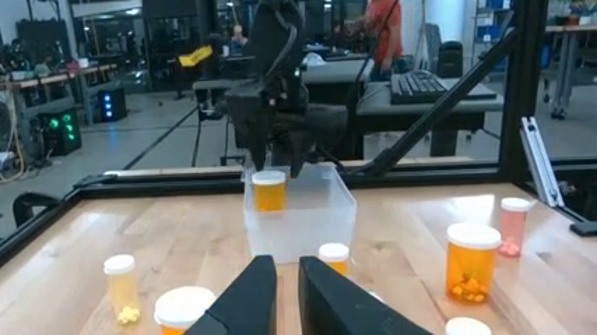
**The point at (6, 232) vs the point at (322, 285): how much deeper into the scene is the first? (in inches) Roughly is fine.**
About 101 in further away.

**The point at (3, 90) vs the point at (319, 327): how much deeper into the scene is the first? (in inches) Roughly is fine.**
About 141 in further away.

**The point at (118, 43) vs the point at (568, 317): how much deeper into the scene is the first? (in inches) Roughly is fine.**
About 175 in further away.

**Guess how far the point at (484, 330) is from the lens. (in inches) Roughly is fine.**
About 12 in from the camera.

